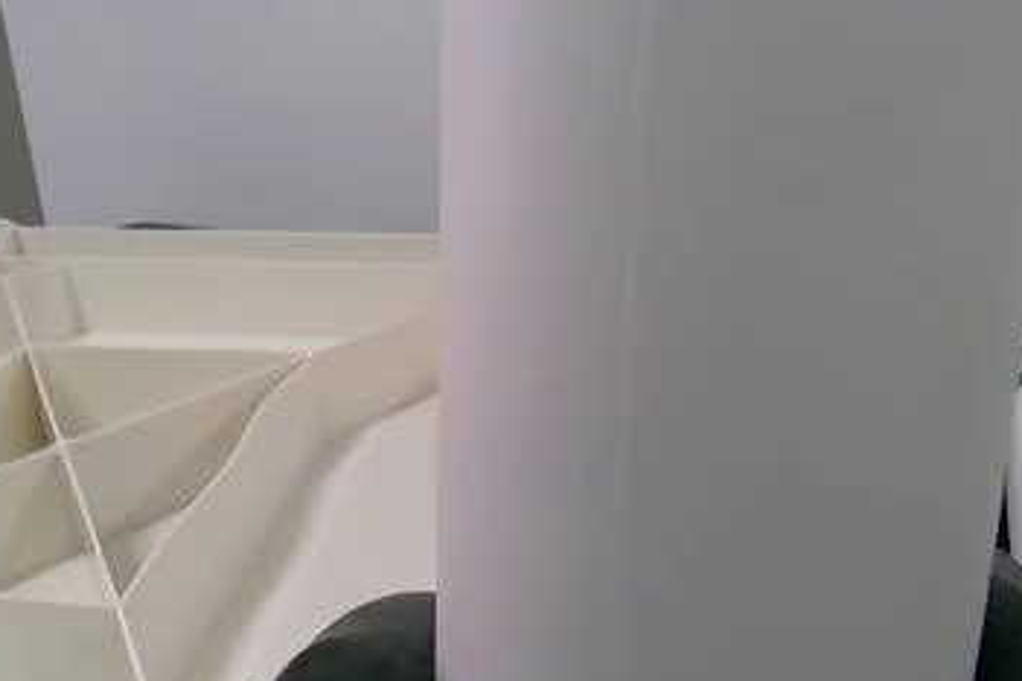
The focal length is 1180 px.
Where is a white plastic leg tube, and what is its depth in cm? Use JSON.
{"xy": [752, 65], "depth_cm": 5.6}
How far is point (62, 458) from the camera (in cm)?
31.2
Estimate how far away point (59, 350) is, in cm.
39.4
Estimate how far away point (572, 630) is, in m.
0.063
